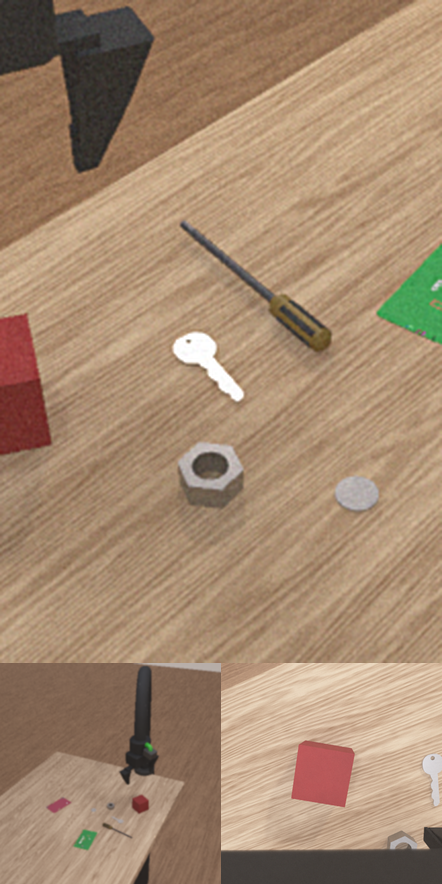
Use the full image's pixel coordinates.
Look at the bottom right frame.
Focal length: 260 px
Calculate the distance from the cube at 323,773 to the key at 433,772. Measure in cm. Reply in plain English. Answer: ~11.1 cm
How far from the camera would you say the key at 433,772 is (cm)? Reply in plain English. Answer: It's about 24.8 cm away.
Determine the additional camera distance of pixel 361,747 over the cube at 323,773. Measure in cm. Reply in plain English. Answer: My estimate is 4.0 cm.
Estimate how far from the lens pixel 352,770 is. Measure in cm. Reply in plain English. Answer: 25.2 cm.
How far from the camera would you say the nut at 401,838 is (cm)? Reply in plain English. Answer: About 25.1 cm.
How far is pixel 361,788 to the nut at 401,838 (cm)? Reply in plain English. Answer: About 6.1 cm apart.
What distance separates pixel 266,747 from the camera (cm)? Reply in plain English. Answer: I'd say 25.0 cm.
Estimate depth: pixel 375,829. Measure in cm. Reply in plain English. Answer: Pixel 375,829 sits about 26.4 cm away.
